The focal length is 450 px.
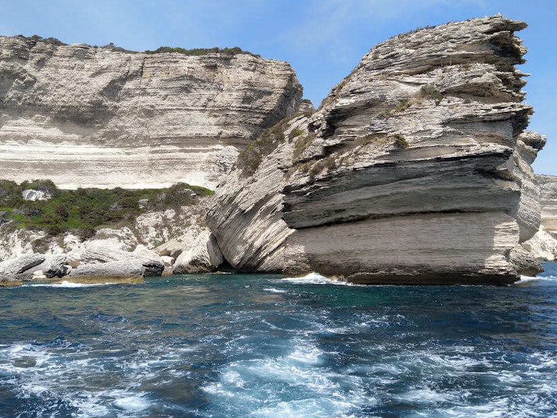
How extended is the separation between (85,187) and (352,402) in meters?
44.2

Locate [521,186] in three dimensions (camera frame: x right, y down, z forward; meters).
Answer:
(12.90, -1.21, 24.30)

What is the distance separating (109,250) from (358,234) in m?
16.5

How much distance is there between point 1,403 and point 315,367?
4.84 metres

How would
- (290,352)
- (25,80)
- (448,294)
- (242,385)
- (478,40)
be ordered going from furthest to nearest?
(25,80)
(478,40)
(448,294)
(290,352)
(242,385)

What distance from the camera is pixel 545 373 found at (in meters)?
7.19

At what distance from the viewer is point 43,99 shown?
45783 millimetres

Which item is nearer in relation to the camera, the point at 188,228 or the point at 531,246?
the point at 188,228

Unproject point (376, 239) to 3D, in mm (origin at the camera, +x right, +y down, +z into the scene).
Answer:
(4175, 1279, 19329)

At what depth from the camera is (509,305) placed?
13.2 meters

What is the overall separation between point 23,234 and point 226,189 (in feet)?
58.8

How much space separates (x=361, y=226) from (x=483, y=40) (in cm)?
912

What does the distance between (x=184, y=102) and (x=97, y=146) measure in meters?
10.3

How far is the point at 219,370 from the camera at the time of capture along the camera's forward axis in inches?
308

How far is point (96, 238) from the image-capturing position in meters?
35.4

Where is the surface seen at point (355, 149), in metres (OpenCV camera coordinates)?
(3.28, -2.54, 19.31)

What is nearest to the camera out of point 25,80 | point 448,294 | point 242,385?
point 242,385

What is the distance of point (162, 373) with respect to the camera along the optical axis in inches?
301

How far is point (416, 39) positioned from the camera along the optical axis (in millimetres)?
20289

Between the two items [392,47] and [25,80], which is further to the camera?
[25,80]

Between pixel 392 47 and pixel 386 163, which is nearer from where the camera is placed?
pixel 386 163

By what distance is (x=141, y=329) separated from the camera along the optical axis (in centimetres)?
1158

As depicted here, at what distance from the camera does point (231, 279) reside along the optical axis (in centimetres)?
2408
